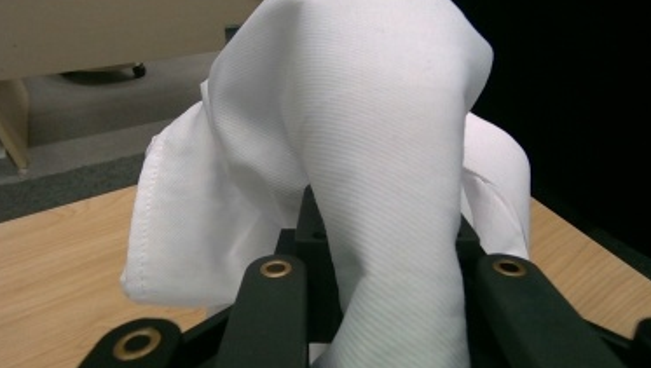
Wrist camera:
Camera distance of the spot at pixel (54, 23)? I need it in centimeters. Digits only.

117.5

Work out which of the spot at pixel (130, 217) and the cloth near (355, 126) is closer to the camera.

cloth near (355, 126)

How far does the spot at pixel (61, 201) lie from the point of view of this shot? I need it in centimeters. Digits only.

127.3

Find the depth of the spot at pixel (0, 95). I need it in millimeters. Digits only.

1357

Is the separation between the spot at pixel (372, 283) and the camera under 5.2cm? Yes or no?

No.

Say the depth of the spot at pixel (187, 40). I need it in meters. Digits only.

1.403

